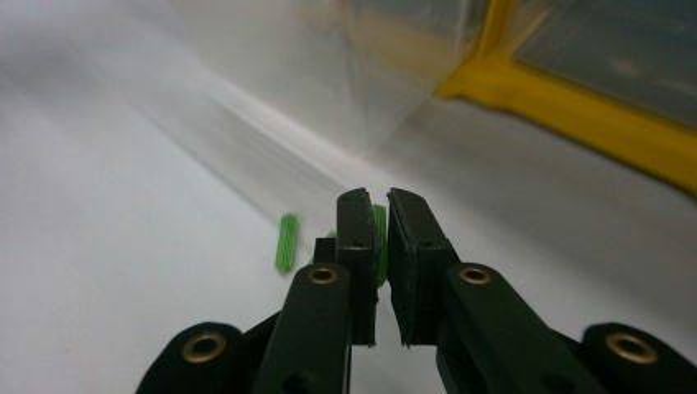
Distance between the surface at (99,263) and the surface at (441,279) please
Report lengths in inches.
6
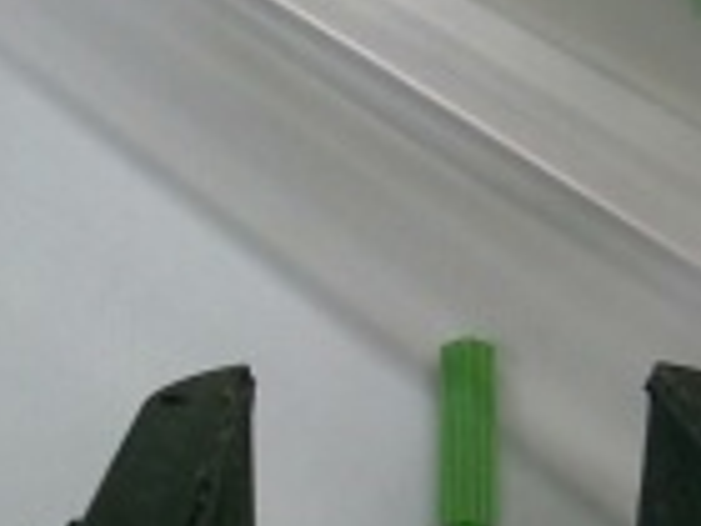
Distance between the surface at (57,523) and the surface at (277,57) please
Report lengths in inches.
3
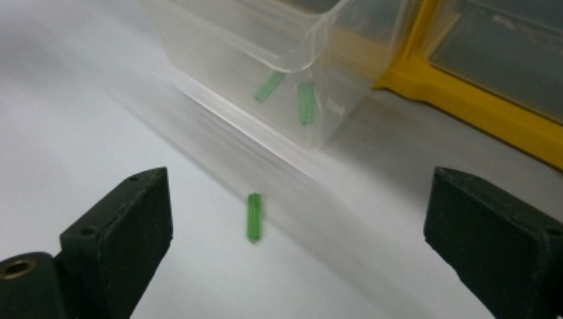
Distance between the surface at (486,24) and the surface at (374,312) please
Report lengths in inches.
6
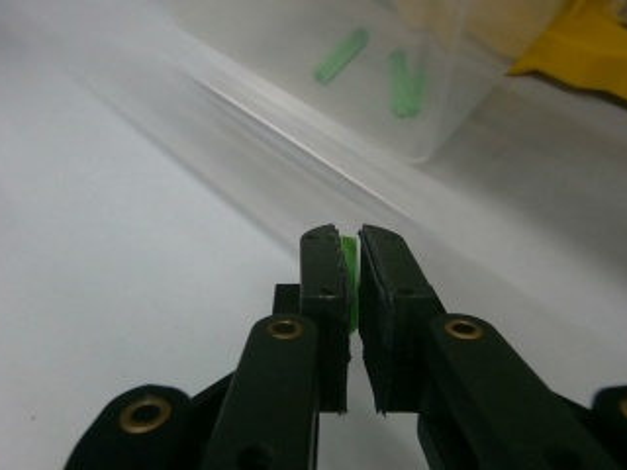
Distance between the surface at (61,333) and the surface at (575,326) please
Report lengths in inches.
6
